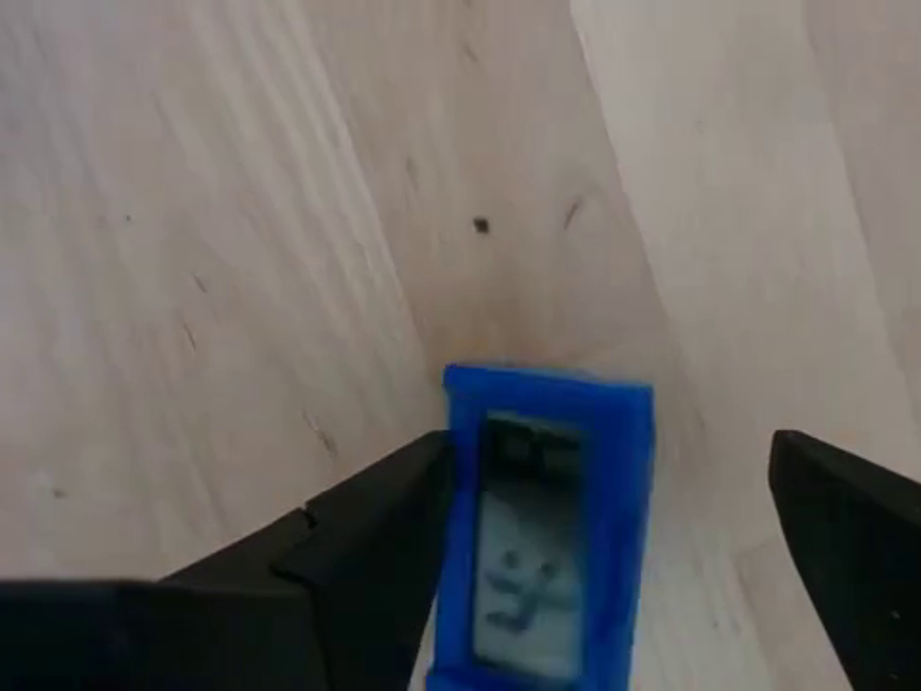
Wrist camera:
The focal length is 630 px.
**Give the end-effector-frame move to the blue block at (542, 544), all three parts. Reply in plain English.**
Should be 1.2 cm to the left, 1.4 cm down and 0.7 cm back.

